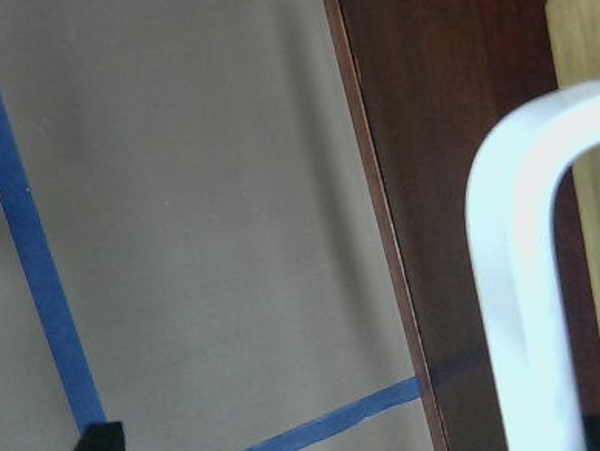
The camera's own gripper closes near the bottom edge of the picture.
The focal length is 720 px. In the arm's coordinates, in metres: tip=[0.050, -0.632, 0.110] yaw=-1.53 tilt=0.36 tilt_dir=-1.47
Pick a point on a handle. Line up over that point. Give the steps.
Handle: at (528, 312)
Where the gripper would land: (210, 308)
Offset right in the picture ≈ 0.019 m
Offset up in the picture ≈ 0.035 m
Picture right, in the arm's axes = (cos(yaw), sin(yaw)) = (cos(-1.53), sin(-1.53)) = (0.041, -0.999)
Picture up, in the arm's axes = (-sin(yaw), cos(yaw)) = (0.999, 0.041)
Move = offset right × picture right + offset up × picture up = 0.019 × (0.041, -0.999) + 0.035 × (0.999, 0.041) = (0.036, -0.018) m
New position = tip + move = (0.050, -0.632) + (0.036, -0.018) = (0.086, -0.650) m
Distance to move = √(0.036² + (-0.018)²) = 0.040 m
Already lined up (within 0.02 m)? 0.040 ≥ 0.02, so no
